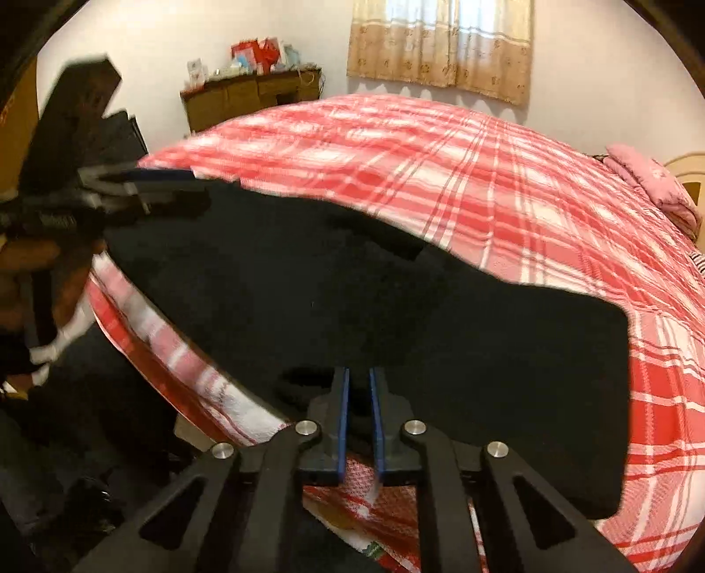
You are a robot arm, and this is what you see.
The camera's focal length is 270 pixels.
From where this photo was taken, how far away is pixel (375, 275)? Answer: Close to 0.180 meters.
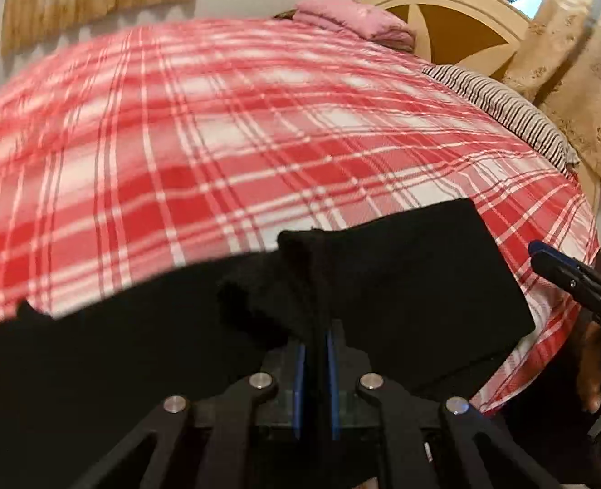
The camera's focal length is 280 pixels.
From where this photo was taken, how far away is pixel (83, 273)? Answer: Close to 0.143 meters.
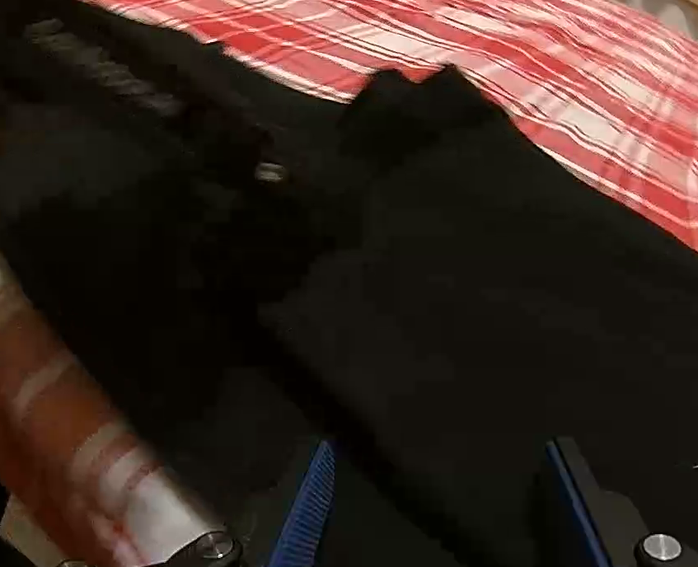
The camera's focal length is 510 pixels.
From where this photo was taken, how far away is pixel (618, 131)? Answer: Close to 0.297 meters.
